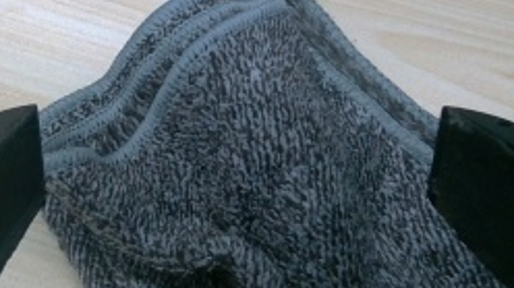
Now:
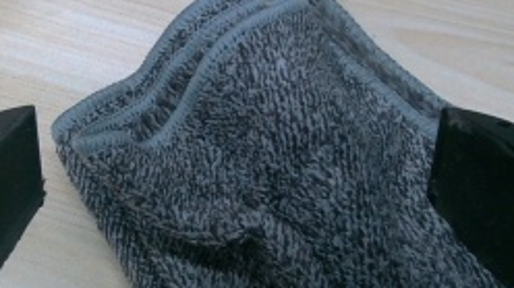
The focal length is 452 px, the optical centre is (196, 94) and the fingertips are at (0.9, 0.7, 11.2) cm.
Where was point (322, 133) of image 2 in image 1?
[297, 152]
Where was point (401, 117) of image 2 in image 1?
[380, 128]
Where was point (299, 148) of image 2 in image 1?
[272, 168]
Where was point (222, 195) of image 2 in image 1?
[192, 214]
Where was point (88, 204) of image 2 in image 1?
[49, 220]
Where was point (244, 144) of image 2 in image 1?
[215, 161]
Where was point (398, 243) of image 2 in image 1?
[375, 268]
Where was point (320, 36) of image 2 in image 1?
[298, 41]
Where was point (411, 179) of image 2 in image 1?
[389, 195]
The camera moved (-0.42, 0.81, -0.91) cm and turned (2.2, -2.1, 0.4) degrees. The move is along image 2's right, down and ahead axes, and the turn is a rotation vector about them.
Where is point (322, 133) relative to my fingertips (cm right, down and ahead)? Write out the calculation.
In image 1: (297, 152)
Lens distortion: small
With the camera's turn undone = (297, 152) rotated by (-2.2, 2.1, -0.4) degrees = (316, 170)
Parallax in y = 170 - 133 = 37 px
Pixels from centre = 170 - 94 = 76 px
Depth = (focal length × move down - pixels from centre × move ahead) / parallax = (452 × 0.81 - 76 × (-0.91)) / 37 = (366.12 - (-69.16)) / 37 = 435.28 / 37 = 11.8 cm
Right of the camera = (x - centre x) × depth / focal length = (322 - 196) × 11.8 / 452 = 3.3 cm
Down from the camera = (y - centre y) × depth / focal length = (133 - 94) × 11.8 / 452 = 1.0 cm
From the fingertips = (right, down, depth) - fingertips = (3.3, 1.0, 11.8) - (0.9, 0.7, 11.2) = (2.4, 0.3, 0.6) cm
Is that point where the fingertips would close? maybe
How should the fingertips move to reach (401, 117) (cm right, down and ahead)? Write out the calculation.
In image 1: (380, 128)
Lens distortion: small
With the camera's turn undone = (380, 128) rotated by (-2.2, 2.1, -0.4) degrees = (401, 145)
Parallax in y = 145 - 117 = 28 px
Pixels from centre = 145 - 94 = 51 px
Depth = (focal length × move down - pixels from centre × move ahead) / parallax = (452 × 0.81 - 51 × (-0.91)) / 28 = (366.12 - (-46.41)) / 28 = 412.53 / 28 = 14.7 cm
Right of the camera = (x - centre x) × depth / focal length = (401 - 196) × 14.7 / 452 = 6.7 cm
Down from the camera = (y - centre y) × depth / focal length = (117 - 94) × 14.7 / 452 = 0.7 cm
From the fingertips = (right, down, depth) - fingertips = (6.7, 0.7, 14.7) - (0.9, 0.7, 11.2) = (5.8, 0.0, 3.5) cm
Is that point where the fingertips would close? no
